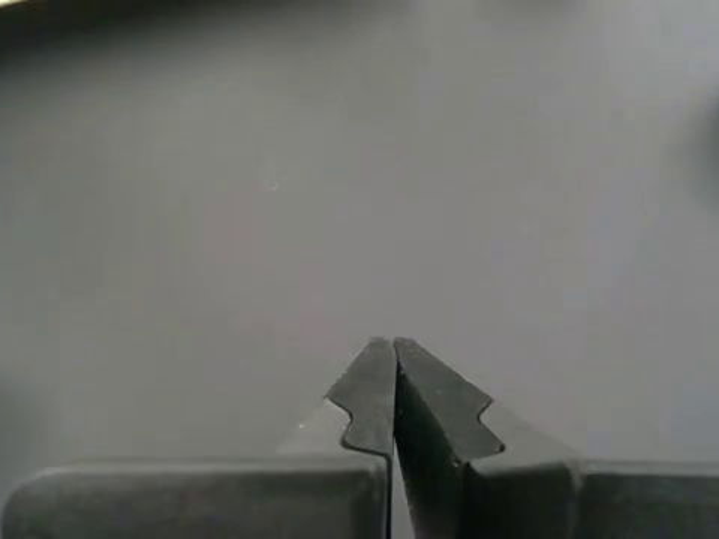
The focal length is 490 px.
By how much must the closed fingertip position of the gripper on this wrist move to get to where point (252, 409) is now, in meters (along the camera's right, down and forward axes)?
(-0.056, 0.043, 0.104)

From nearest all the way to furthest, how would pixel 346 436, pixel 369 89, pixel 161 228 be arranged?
pixel 346 436, pixel 161 228, pixel 369 89

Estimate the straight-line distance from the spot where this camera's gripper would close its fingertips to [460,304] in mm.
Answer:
126

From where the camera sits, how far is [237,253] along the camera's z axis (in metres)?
0.245

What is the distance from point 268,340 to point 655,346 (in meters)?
0.174

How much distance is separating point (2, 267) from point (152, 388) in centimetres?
11.1

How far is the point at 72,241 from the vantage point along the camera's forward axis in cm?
25.2

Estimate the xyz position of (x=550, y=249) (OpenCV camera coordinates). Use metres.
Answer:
(0.093, -0.010, 0.238)

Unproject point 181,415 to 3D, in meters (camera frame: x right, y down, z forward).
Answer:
(-0.079, 0.065, 0.214)

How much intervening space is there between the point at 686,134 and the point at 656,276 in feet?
0.291

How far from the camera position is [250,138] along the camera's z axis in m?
0.274

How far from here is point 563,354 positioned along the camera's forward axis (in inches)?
8.56

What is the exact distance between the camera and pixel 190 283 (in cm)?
24.0

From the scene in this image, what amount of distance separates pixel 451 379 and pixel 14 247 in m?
0.264

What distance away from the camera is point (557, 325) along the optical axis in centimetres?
22.3

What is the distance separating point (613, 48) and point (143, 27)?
0.962ft

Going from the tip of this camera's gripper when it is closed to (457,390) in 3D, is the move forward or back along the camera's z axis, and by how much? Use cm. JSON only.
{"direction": "back", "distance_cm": 3.2}

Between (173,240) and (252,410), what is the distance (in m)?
0.099

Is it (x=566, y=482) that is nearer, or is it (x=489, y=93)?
(x=566, y=482)

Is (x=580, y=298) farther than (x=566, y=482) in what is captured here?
Yes

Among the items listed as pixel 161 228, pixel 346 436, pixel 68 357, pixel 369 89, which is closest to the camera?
pixel 346 436

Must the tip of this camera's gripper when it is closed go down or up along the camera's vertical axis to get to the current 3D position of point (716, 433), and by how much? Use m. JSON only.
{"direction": "down", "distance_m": 0.049}

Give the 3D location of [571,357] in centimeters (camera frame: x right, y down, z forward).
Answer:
(9.4, 3.9, 21.7)

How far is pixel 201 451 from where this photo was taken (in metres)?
0.208

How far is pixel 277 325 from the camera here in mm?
229

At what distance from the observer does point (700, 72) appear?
0.277 meters

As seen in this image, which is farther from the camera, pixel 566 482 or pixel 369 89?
pixel 369 89
